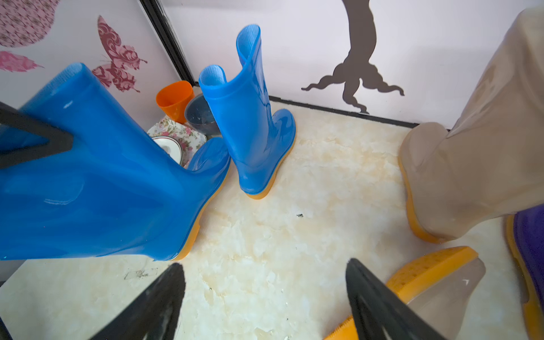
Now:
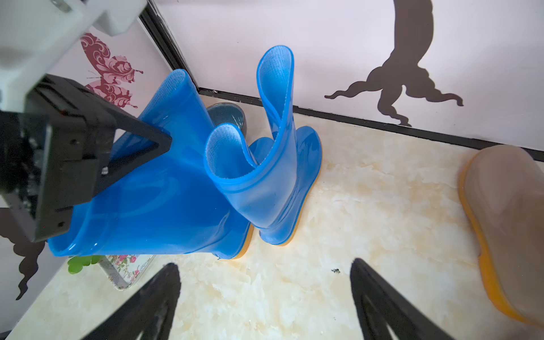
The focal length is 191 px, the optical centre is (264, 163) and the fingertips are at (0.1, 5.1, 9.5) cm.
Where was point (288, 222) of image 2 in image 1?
[263, 175]
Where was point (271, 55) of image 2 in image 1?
[246, 30]
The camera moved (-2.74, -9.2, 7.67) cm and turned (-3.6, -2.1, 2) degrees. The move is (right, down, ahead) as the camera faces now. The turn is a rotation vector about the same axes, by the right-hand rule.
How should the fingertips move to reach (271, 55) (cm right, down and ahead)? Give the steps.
Same point in image 1: (246, 30)
Lens distortion: small, but non-square pixels can throw off triangulation
Depth ≈ 16.6 cm
Right of the camera ≈ 0.6 cm
Down from the camera ≈ -8.8 cm
From the fingertips = (right, down, depth) − fingertips = (0.6, -8.8, 16.6) − (0.1, 5.1, 9.5) = (0.5, -13.9, 7.1) cm
Between the fingers? no
